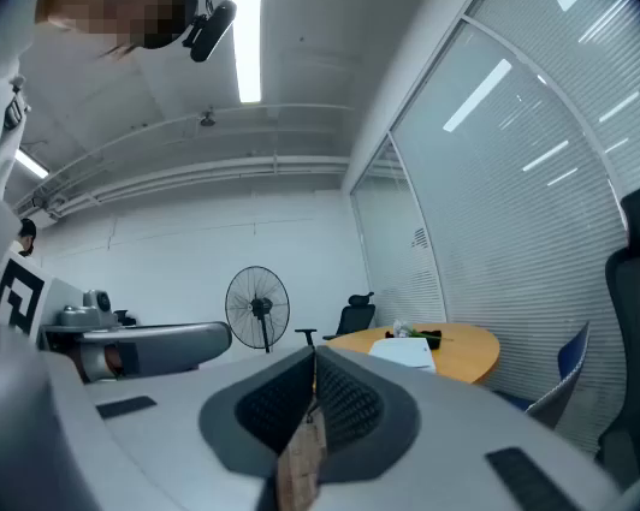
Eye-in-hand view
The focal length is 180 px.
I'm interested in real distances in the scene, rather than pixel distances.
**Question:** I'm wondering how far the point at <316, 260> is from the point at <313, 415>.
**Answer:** Approx. 172.4 cm

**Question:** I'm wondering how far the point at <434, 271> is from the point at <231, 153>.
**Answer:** Approx. 296.3 cm

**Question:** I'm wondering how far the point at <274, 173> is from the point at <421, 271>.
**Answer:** Approx. 206.5 cm

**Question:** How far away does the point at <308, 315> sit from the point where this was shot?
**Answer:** Approx. 216.2 cm

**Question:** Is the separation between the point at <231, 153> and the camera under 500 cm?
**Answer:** Yes

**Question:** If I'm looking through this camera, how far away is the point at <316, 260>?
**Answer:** Approx. 236.1 cm

